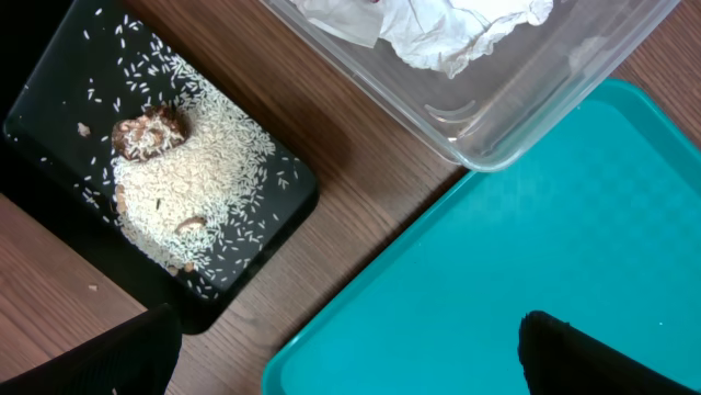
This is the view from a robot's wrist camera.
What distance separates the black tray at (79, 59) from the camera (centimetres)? Somewhere near 30.2 centimetres.
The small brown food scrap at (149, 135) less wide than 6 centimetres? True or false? true
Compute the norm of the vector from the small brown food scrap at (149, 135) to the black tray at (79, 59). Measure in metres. 0.101 metres
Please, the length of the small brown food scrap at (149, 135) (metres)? Best guess, 0.062 metres.
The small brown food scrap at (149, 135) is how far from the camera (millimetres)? Close to 283 millimetres.
